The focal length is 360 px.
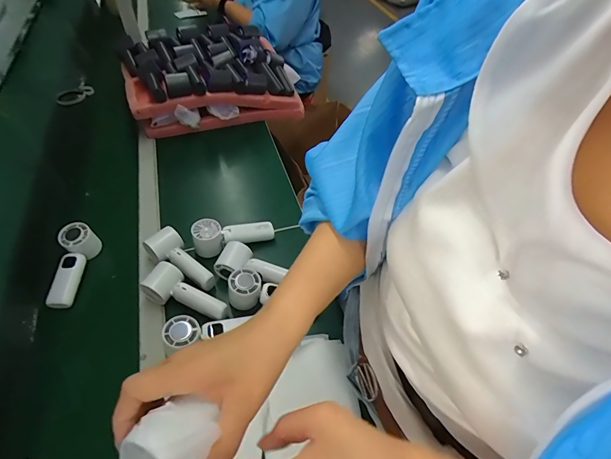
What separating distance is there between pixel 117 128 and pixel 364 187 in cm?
110.3

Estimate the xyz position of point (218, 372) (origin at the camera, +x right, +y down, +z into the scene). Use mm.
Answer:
(-62, 102, 257)

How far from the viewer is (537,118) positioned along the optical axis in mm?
183

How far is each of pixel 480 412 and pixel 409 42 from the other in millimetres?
251

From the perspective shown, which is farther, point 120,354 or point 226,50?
point 226,50

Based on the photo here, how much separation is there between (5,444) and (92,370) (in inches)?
5.39

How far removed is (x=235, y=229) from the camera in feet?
2.30

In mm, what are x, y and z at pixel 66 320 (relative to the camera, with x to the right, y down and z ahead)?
(-410, 156, 615)

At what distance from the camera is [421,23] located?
0.24 metres

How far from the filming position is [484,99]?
0.642 feet

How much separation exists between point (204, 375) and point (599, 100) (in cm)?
27.4

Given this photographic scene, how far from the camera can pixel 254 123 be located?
1018mm

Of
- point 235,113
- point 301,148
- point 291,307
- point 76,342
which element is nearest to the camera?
point 291,307

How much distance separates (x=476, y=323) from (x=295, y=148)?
1413 millimetres

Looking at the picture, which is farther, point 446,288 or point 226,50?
point 226,50

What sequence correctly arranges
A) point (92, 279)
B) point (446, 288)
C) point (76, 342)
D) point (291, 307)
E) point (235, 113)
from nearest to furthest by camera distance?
1. point (446, 288)
2. point (291, 307)
3. point (76, 342)
4. point (92, 279)
5. point (235, 113)

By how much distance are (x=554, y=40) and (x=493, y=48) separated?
0.085 ft

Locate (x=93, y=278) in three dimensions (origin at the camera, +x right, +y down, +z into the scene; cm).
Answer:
(-41.0, 9.5, 69.5)

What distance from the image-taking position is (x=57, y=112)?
103.5 cm

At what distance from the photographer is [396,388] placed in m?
0.36

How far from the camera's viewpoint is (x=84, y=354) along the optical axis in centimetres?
61.1

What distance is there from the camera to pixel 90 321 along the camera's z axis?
0.64 metres

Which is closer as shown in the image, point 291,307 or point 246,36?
point 291,307
